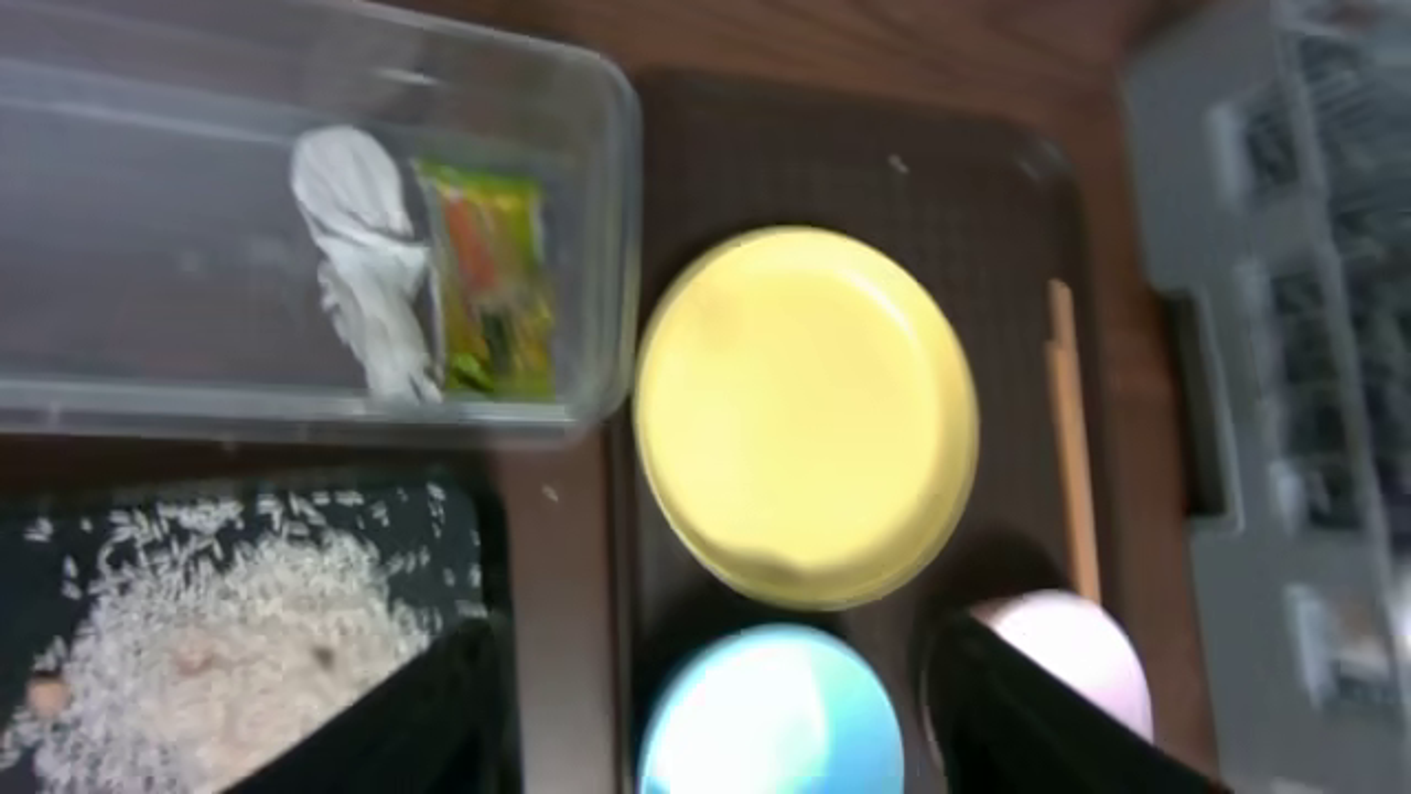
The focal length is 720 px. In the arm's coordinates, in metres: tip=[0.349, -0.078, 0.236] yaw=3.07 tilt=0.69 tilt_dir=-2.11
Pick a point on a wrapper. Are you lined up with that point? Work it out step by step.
Wrapper: at (490, 279)
Going straight down, the gripper lands at: (519, 547)
Offset right in the image ≈ -0.020 m
Offset up in the image ≈ 0.110 m
Image right, in the arm's axes = (cos(yaw), sin(yaw)) = (cos(3.07), sin(3.07)) = (-0.997, 0.072)
Image up, in the arm's axes = (-sin(yaw), cos(yaw)) = (-0.072, -0.997)
Move = offset right * image right + offset up * image up = -0.020 * (-0.997, 0.072) + 0.110 * (-0.072, -0.997) = (0.012, -0.111) m
Goal = tip + move = (0.349, -0.078) + (0.012, -0.111) = (0.361, -0.189) m
Distance to move = sqrt(0.012^2 + (-0.111)^2) = 0.112 m
Lined up (within 0.02 m)? 0.112 >= 0.02, so no
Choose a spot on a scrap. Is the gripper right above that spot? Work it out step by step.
Scrap: at (362, 252)
Going straight down, the gripper lands at: (519, 547)
Offset right in the image ≈ -0.068 m
Offset up in the image ≈ 0.115 m
Image right, in the arm's axes = (cos(yaw), sin(yaw)) = (cos(3.07), sin(3.07)) = (-0.997, 0.072)
Image up, in the arm's axes = (-sin(yaw), cos(yaw)) = (-0.072, -0.997)
Move = offset right * image right + offset up * image up = -0.068 * (-0.997, 0.072) + 0.115 * (-0.072, -0.997) = (0.060, -0.120) m
Goal = tip + move = (0.349, -0.078) + (0.060, -0.120) = (0.409, -0.198) m
Distance to move = sqrt(0.060^2 + (-0.120)^2) = 0.134 m
Lined up (within 0.02 m)? 0.134 >= 0.02, so no
